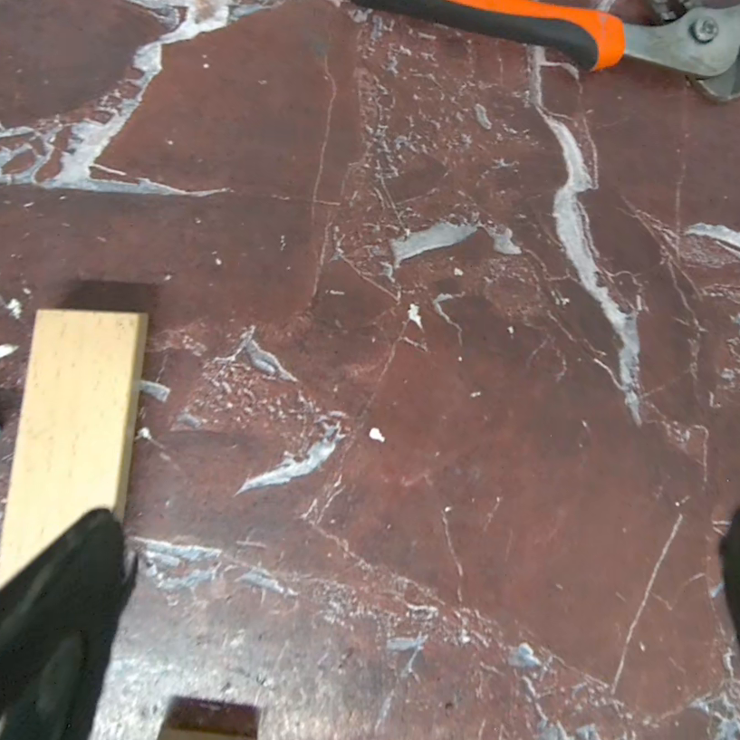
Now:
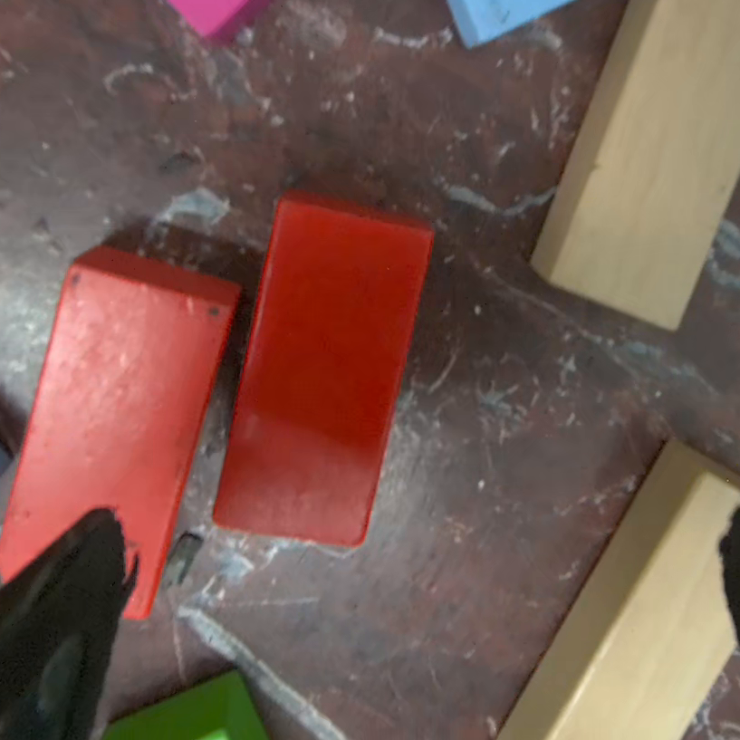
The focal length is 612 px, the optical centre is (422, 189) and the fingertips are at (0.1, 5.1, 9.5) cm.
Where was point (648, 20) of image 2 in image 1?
[15, 453]
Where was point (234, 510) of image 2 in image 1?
out of view
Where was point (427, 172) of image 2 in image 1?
out of view
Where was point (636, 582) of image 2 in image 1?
out of view
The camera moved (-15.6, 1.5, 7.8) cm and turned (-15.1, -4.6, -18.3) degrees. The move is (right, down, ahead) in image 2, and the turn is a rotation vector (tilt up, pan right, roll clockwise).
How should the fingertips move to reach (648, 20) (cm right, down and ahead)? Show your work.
In image 1: (15, 453)
Lens distortion: small
Corrected for the turn = (15, 453) rotated by (15.1, 4.6, 18.3) degrees = (67, 155)
Parallax in x = 67 − 648 = -581 px
Pixels from centre = 67 − 422 = -355 px
Depth = (focal length × move right − pixels from centre × move ahead) / parallax = (612 × (-15.6) − (-355) × 7.8) / (-581) = (-9547.2 − (-2769)) / (-581) = -6778.2 / (-581) = 11.7 cm
Right of the camera ≈ 4.3 cm
Down from the camera ≈ -3.0 cm
From the fingertips = (right, down, depth) − fingertips = (4.3, -3.0, 11.7) − (0.1, 5.1, 9.5) = (4.2, -8.1, 2.2) cm
Would closing now pinch that exact spot? no
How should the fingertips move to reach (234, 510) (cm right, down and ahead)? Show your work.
In image 1: out of view, so can't triangulate
Estimated depth ≈ 11.7 cm
Right of the camera ≈ -3.6 cm
Down from the camera ≈ 5.7 cm
From the fingertips = (right, down, depth) − fingertips = (-3.6, 5.7, 11.7) − (0.1, 5.1, 9.5) = (-3.7, 0.6, 2.2) cm
Would closing now pinch that exact spot? no
